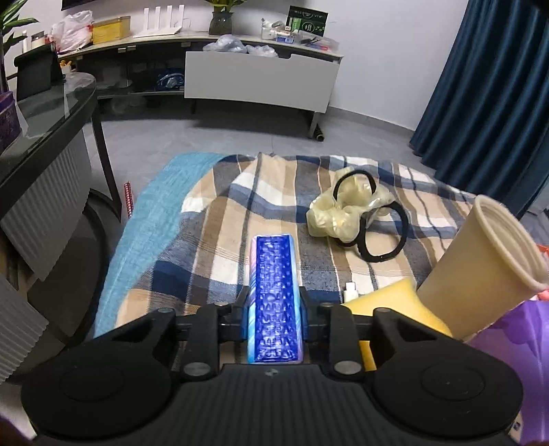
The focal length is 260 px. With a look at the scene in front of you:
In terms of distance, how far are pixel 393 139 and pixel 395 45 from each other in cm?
64.2

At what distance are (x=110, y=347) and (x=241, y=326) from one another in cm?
5.4

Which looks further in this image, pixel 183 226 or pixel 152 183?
pixel 152 183

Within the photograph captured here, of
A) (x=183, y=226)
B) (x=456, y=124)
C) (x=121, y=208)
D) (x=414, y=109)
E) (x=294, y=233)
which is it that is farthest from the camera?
(x=414, y=109)

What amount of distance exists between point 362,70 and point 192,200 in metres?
1.52

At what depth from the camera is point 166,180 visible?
0.25m

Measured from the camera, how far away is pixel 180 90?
0.97m

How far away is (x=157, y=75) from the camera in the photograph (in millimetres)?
942

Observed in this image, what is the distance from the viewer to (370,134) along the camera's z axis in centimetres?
142.7

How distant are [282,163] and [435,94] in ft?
4.93

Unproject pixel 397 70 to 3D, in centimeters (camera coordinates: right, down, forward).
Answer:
(77.2, -101.3, 118.7)

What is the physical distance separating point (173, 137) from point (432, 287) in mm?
1143

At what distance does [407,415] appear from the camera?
0.04 meters

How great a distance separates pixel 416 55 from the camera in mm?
1074

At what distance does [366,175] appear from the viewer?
223 millimetres

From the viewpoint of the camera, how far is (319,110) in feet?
3.27

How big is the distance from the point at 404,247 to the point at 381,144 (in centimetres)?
133.4

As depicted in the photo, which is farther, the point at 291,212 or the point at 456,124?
the point at 456,124

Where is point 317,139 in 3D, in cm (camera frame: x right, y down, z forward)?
(22.8, -48.0, 121.1)

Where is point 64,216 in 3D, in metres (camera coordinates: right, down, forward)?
(-0.351, -0.031, 0.325)

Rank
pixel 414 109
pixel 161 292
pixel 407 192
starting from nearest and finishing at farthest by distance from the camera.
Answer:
pixel 161 292 → pixel 407 192 → pixel 414 109

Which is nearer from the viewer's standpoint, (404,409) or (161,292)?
(404,409)

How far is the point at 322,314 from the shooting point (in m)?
0.10
